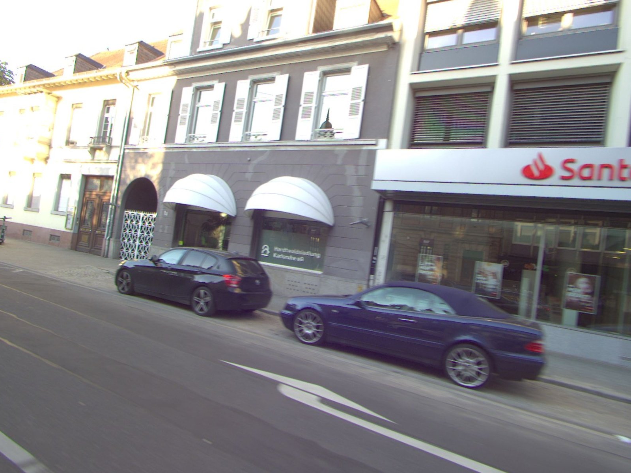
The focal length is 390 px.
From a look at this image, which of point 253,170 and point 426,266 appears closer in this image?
point 426,266

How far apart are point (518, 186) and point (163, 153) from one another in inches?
531

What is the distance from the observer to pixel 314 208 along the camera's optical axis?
11793 mm

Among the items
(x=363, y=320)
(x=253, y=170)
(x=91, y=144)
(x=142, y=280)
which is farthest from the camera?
(x=91, y=144)

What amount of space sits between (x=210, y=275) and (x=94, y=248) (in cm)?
1315

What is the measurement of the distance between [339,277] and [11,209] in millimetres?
20765

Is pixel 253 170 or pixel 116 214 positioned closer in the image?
pixel 253 170

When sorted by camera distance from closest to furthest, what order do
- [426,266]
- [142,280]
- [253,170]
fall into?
[142,280] < [426,266] < [253,170]

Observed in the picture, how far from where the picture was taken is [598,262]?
749 inches

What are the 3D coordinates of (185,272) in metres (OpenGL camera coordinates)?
(-2.89, -0.78, -8.53)

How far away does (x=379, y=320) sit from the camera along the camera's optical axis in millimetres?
6414

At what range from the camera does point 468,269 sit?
560 inches

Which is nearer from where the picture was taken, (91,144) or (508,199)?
(508,199)

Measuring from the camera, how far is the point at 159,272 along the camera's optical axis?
8.84m

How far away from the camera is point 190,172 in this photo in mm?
15417

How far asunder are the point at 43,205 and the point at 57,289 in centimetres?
1436

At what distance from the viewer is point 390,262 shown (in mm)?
11682

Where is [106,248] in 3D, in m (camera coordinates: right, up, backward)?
(-9.46, -0.51, -17.24)

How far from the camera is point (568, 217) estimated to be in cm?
947

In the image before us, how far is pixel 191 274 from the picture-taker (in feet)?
27.8

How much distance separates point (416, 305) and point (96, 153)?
17.9m

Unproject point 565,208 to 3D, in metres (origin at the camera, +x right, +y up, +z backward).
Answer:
(5.94, 0.64, -9.51)

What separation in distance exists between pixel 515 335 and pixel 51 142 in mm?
23425
